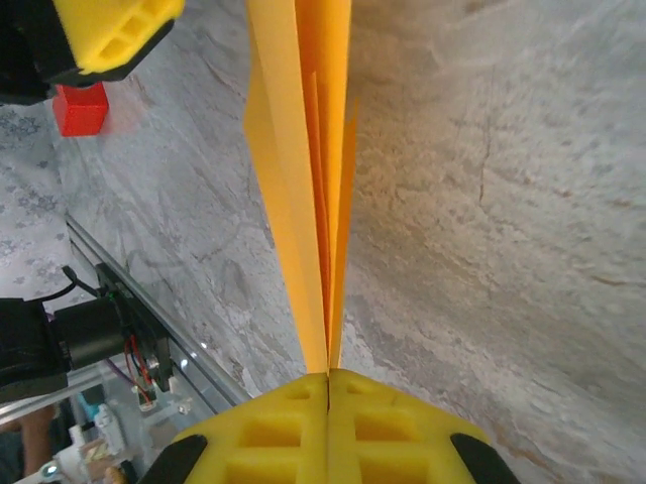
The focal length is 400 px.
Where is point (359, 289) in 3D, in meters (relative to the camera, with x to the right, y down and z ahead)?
(0.013, 0.017, 0.143)

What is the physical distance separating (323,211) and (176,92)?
173mm

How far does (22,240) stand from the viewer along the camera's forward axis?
0.599 m

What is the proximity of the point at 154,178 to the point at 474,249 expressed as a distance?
0.239 meters

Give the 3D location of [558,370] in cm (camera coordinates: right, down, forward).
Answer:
(5.7, 3.1, 9.5)

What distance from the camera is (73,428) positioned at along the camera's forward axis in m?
1.225

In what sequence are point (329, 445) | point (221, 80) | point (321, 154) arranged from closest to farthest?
point (329, 445), point (321, 154), point (221, 80)

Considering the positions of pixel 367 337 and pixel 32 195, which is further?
pixel 32 195

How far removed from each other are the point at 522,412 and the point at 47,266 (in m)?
0.727

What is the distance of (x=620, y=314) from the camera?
3.26 inches

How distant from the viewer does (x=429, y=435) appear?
6.3 centimetres

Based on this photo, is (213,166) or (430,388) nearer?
(430,388)

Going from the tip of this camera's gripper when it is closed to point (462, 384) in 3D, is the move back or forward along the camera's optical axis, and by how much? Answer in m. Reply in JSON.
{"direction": "forward", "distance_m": 0.025}

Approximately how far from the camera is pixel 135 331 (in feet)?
1.292

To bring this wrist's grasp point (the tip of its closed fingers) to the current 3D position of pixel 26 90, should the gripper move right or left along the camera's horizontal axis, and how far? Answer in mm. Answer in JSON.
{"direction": "left", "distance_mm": 107}

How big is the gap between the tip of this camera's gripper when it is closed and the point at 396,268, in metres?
0.049

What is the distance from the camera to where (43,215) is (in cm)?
60.7

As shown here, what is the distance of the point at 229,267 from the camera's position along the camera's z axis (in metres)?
0.219

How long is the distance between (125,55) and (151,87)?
0.354 ft

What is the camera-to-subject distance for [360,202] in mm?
132

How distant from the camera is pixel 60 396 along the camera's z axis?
0.676m

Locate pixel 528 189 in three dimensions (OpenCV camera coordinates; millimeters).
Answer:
(47, -12, 91)

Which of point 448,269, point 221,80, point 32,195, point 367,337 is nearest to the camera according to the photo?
point 448,269

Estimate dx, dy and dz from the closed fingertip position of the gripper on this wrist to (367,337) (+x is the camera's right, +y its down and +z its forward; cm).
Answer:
(1.5, 0.0, 5.2)

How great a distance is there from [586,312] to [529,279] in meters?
0.014

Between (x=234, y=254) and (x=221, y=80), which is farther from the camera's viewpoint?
(x=234, y=254)

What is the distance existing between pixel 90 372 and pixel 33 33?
72.7cm
